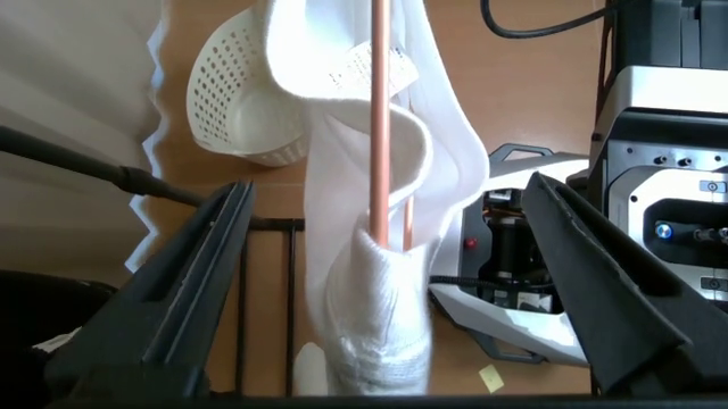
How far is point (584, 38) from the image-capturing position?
1287mm

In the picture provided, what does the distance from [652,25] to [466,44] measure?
3.157 ft

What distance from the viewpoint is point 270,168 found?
129.1 centimetres

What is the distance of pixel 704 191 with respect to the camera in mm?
409

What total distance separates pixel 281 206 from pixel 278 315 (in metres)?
0.364

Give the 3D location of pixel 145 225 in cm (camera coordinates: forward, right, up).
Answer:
(122.9, -72.4, -7.1)

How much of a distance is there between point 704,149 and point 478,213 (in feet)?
2.073

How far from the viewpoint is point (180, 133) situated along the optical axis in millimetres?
1307

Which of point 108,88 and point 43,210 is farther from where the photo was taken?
point 108,88

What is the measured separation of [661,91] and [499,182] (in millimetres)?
638

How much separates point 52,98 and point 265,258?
27.55 inches

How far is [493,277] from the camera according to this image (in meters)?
1.086

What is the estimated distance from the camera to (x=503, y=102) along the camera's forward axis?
1270mm

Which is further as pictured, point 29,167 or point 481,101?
point 481,101

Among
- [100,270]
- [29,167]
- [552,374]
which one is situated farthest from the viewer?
[552,374]

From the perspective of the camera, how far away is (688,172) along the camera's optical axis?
0.415 metres

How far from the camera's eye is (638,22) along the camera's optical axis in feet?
1.378

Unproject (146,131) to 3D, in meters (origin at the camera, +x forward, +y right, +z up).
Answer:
(1.248, -0.732, 0.249)

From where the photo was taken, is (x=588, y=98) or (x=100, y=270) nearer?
(x=100, y=270)

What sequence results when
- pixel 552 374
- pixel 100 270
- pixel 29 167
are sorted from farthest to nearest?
pixel 552 374
pixel 100 270
pixel 29 167

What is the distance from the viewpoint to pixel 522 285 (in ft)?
3.514

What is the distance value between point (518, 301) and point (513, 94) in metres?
0.696

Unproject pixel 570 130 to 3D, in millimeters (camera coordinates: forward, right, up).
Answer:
(1241, 707, 252)
